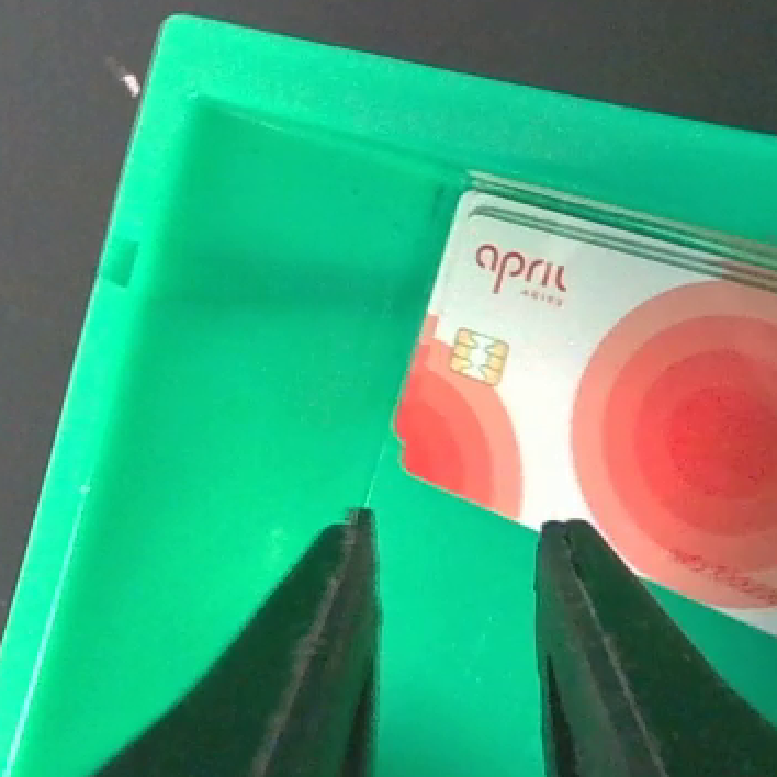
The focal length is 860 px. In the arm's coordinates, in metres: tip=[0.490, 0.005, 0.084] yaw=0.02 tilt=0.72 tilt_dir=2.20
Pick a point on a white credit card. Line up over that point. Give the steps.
White credit card: at (604, 376)
Going straight down, the gripper lands at: (625, 489)
Offset right in the image ≈ -0.004 m
Offset up in the image ≈ 0.020 m
Image right, in the arm's axes = (cos(yaw), sin(yaw)) = (cos(0.02), sin(0.02)) = (1.000, 0.020)
Image up, in the arm's axes = (-sin(yaw), cos(yaw)) = (-0.020, 1.000)
Move = offset right * image right + offset up * image up = -0.004 * (1.000, 0.020) + 0.020 * (-0.020, 1.000) = (-0.004, 0.020) m
Goal = tip + move = (0.490, 0.005) + (-0.004, 0.020) = (0.486, 0.025) m
Distance to move = sqrt((-0.004)^2 + 0.020^2) = 0.02040 m
Lined up before the move (within 0.02 m)? 0.02040 >= 0.02, so no
